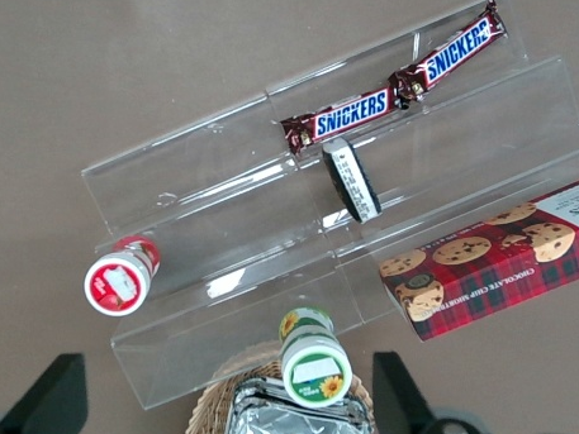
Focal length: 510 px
### How far is point column 406, row 394 from where the picture was taken? Tell me briefly.
4.7 in from the camera.

### Quick one: how much further out is point column 432, row 348 than point column 309, row 363? Tell me briefly.
10.8 in behind.

### For the log: distance between point column 465, row 187 and point column 432, row 348? Tell me briefly.
About 7.8 in apart.

### How far is point column 243, row 137 from me, looking through this camera? Tell me briefly.
21.9 in.

### For this image, determine the depth of point column 465, row 187. Answer in a sentence.
It's 22.8 in away.

### How far off is point column 176, row 79 from whoever took this picture? Tell me briefly.
Roughly 21.3 in.

